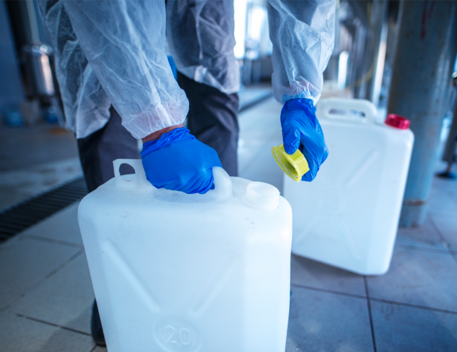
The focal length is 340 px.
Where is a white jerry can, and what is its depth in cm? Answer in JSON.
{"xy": [352, 189], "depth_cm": 85.4}
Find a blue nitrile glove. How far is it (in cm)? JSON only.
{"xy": [303, 134], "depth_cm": 53.5}
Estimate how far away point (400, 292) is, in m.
0.858
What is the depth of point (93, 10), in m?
0.479
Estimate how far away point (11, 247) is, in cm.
105.5
